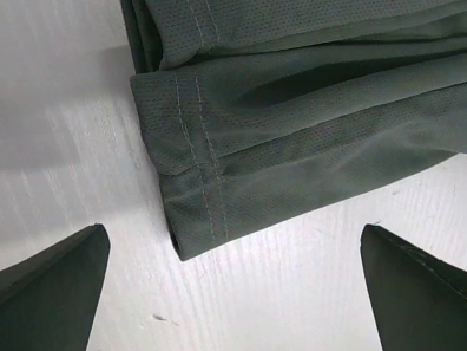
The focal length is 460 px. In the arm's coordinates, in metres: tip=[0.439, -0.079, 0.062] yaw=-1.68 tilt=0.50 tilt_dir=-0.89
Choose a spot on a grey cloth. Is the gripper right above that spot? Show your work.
Grey cloth: at (333, 41)
Spot straight below the gripper: (206, 192)
Offset right in the image ≈ 0.056 m
Offset up in the image ≈ 0.047 m
Image right, in the arm's axes = (cos(yaw), sin(yaw)) = (cos(-1.68), sin(-1.68)) = (-0.109, -0.994)
Image up, in the arm's axes = (-sin(yaw), cos(yaw)) = (0.994, -0.109)
Move = offset right * image right + offset up * image up = 0.056 * (-0.109, -0.994) + 0.047 * (0.994, -0.109) = (0.041, -0.061) m
Target = tip + move = (0.439, -0.079) + (0.041, -0.061) = (0.480, -0.140) m
Length of the move = sqrt(0.041^2 + (-0.061)^2) = 0.073 m
Lined up (within 0.02 m)? 0.073 >= 0.02, so no
